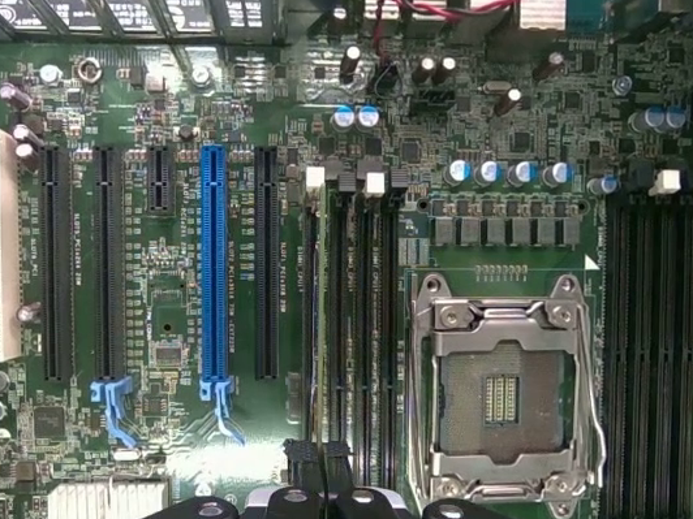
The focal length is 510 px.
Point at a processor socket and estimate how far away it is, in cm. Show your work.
Position in the image: (502, 420)
Opposite edges: (504, 500), (508, 298)
Size in the image = sqrt((508 - 504)^2 + (500 - 298)^2) = 202 px
Real size: about 8.3 cm
Distance from the camera = focal length * real size / size in the image = 510 * 8.3 / 202 = 21.0 cm
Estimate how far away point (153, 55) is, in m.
0.202
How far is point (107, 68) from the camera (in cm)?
20.1
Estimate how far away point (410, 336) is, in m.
0.208
